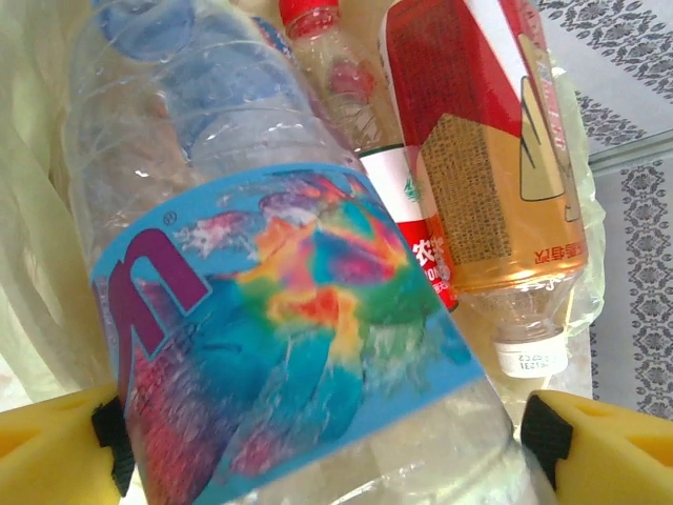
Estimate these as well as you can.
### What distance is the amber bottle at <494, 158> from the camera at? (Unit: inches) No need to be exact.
about 7 inches

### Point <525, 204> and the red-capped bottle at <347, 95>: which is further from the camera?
the red-capped bottle at <347, 95>

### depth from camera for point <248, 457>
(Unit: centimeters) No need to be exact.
about 6 centimeters

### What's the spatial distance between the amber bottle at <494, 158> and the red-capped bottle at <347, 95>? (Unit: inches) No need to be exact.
about 3 inches

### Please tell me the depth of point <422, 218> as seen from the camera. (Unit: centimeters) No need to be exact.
about 21 centimeters

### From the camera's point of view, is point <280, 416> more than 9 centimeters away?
no

